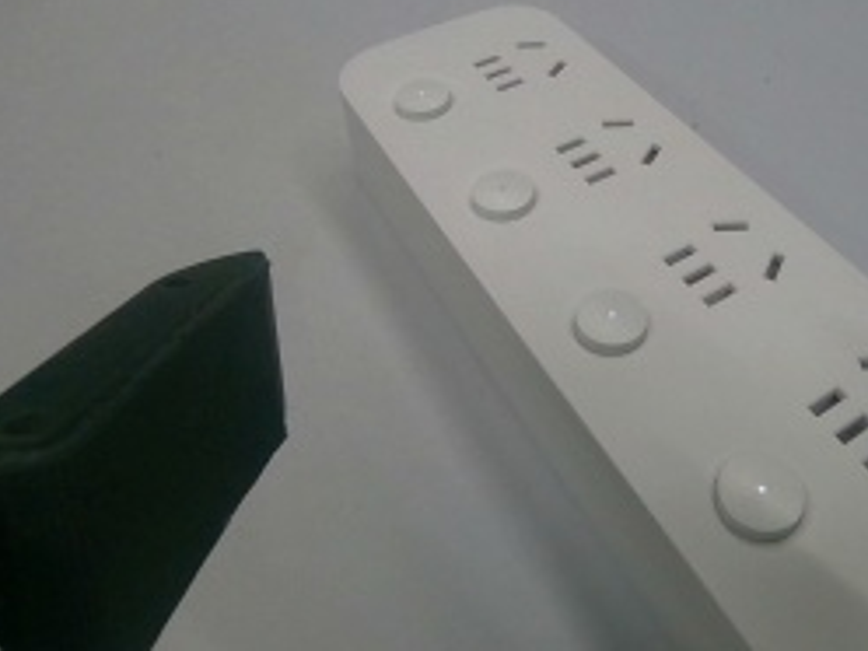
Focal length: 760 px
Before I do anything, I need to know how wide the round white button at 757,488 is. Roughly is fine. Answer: About 14 mm
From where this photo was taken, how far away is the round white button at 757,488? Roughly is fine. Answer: About 120 mm
